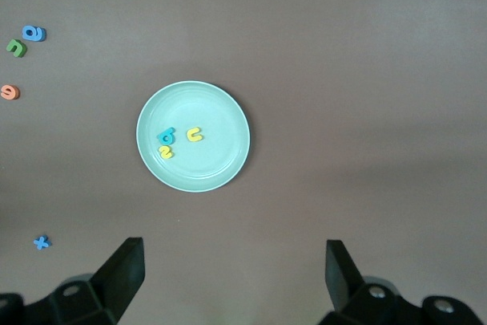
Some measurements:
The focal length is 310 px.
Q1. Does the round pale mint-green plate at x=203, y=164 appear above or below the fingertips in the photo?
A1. above

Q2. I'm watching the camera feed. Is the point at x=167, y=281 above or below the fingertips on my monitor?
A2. below

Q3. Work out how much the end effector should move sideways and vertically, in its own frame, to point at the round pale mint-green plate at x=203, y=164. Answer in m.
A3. left 0.086, down 0.045

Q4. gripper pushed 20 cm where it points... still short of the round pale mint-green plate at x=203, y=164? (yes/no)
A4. yes

